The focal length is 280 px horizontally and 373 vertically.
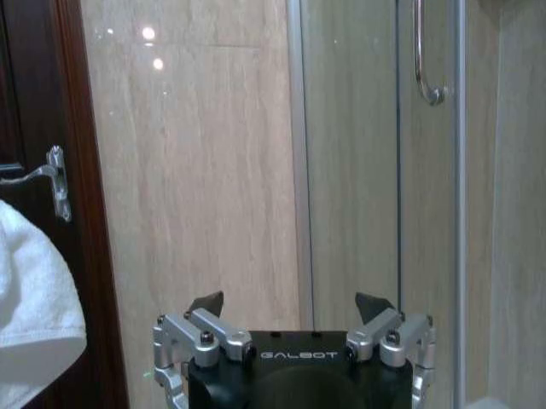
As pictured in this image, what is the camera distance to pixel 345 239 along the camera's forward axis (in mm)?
604

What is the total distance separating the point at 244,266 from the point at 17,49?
2.174 ft

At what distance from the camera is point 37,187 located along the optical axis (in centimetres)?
69.0

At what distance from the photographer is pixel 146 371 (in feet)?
2.352

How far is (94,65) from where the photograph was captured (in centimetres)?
62.3

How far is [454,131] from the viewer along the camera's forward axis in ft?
1.188

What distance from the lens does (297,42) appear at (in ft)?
2.332

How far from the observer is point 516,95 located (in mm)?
923

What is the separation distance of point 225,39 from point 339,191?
403 millimetres

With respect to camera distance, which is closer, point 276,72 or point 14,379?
point 14,379

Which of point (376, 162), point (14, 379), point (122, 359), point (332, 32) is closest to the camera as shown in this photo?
point (14, 379)

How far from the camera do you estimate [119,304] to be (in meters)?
0.680

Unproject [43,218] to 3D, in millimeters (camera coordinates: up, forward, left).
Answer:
(-21, 704, 585)

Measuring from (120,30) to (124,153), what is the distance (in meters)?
0.209

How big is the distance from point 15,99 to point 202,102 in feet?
1.432

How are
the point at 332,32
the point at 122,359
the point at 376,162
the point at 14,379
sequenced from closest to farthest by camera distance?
the point at 14,379
the point at 376,162
the point at 332,32
the point at 122,359

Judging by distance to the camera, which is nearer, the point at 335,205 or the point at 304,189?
the point at 335,205

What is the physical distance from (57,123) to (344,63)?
694mm

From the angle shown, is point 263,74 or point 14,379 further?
point 263,74

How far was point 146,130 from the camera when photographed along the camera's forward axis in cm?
66.5

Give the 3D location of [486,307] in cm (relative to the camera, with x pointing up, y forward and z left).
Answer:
(-28.2, 104.1, -80.1)

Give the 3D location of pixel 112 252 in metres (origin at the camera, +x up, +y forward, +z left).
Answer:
(-0.080, 0.665, 0.388)

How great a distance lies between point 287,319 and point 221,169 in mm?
380
